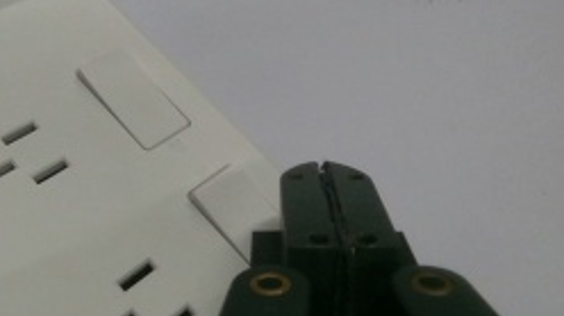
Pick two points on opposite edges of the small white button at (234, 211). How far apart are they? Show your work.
Real span: about 1.4 cm
Opposite edges: (217, 229), (257, 188)
Span in pixels = sqrt((257 - 217)^2 + (229 - 188)^2) = 57 px
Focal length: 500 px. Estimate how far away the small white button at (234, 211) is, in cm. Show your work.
Distance = focal length * real span / span in pixels = 500 * 1.4 / 57 = 12.3 cm
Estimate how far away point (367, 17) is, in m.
0.195
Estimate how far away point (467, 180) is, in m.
0.164
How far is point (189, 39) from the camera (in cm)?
17.1
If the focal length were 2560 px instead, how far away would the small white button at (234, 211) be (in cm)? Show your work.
Distance = focal length * real span / span in pixels = 2560 * 1.4 / 57 = 62.9 cm
